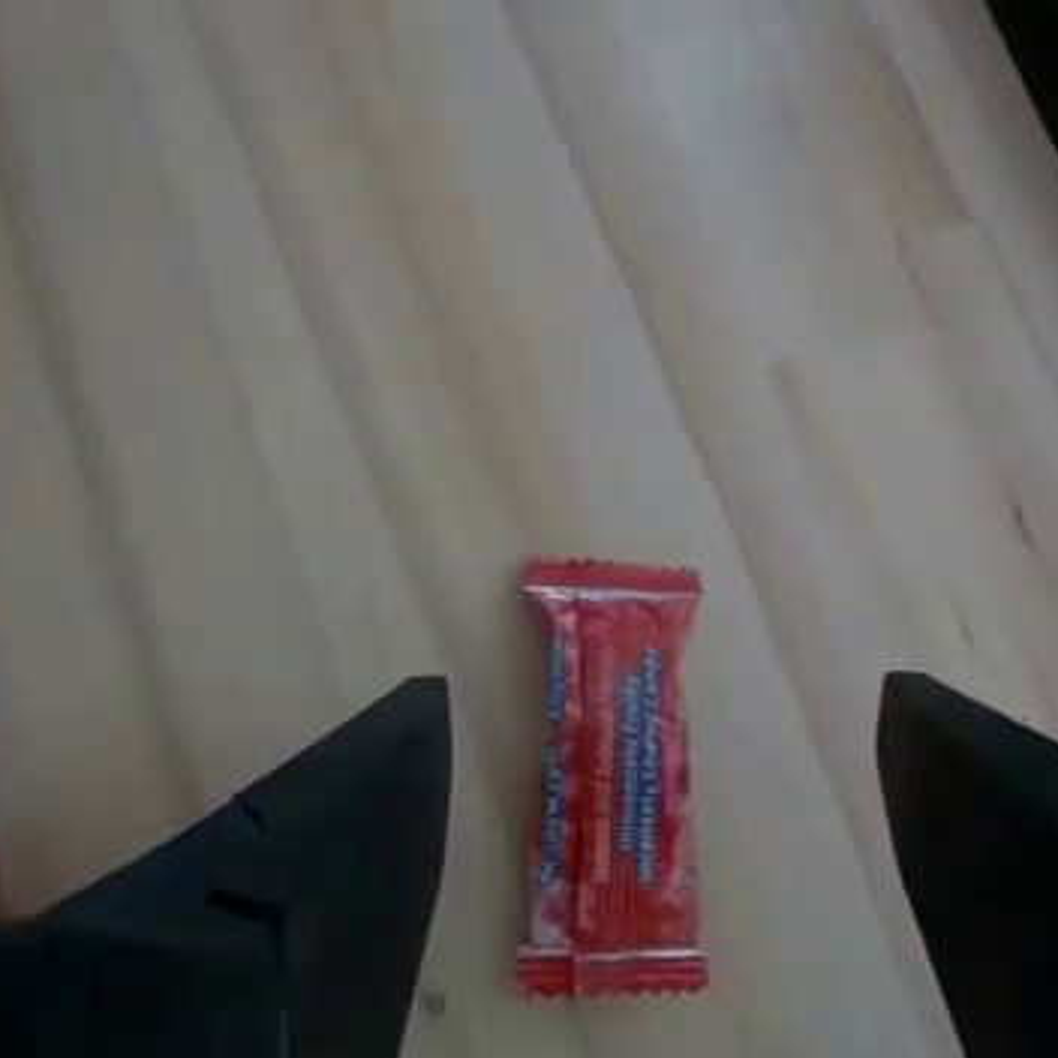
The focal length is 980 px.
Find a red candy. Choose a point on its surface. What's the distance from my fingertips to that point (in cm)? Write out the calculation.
Where the fingertips would meet: at (643, 713), depth ≈ 10.9 cm
Red candy: at (611, 855), depth ≈ 14.1 cm
Ahead = object depth - fingertip depth = 14.1 - 10.9 = 3.2 cm
Right of the fingertips ≈ -0.1 cm
Down from the fingertips ≈ 2.6 cm
Total distance = √(ahead² + right² + down²) = √(3.2² + (-0.1)² + 2.6²) = 4.1 cm
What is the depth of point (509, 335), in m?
0.163
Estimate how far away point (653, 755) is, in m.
0.147
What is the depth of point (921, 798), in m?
0.090
